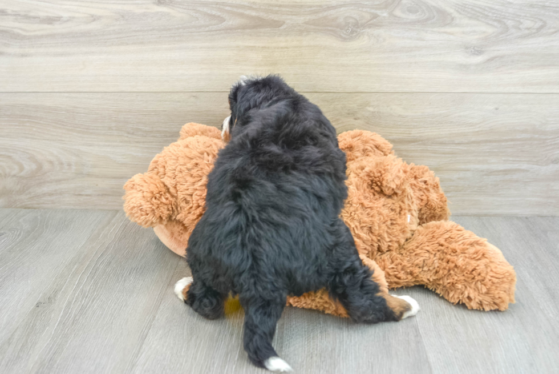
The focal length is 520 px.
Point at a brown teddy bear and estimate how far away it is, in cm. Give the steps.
Position in the image: (371, 214)
Opposite edges: (132, 177), (511, 266)
Size in the image = √((511 - 132)² + (266 - 177)²) = 389 px
True size ≈ 46.0 cm
Distance from the camera = focal length × true size / size in the image = 520 × 46.0 / 389 = 61.5 cm
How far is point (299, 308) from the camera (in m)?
0.607
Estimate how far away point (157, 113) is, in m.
0.752
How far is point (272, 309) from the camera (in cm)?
51.4
